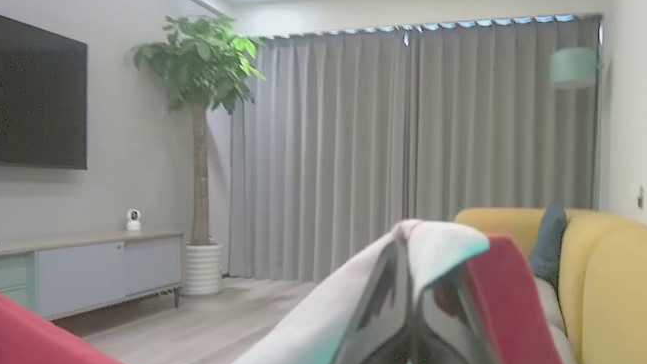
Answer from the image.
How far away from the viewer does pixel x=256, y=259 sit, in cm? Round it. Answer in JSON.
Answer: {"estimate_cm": 438}
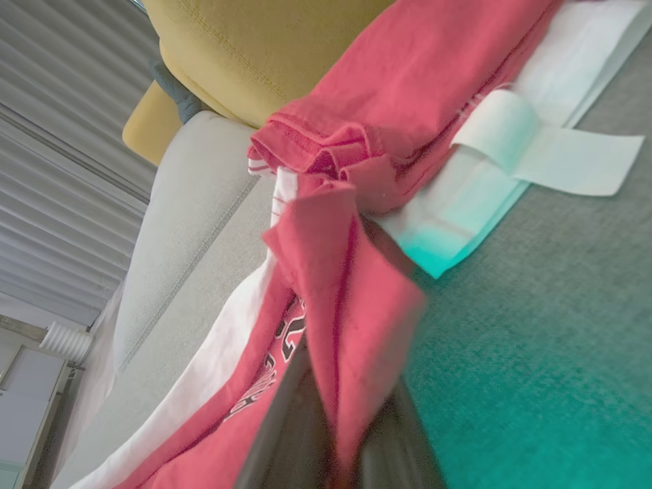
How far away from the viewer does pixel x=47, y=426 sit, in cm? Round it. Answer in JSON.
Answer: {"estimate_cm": 223}
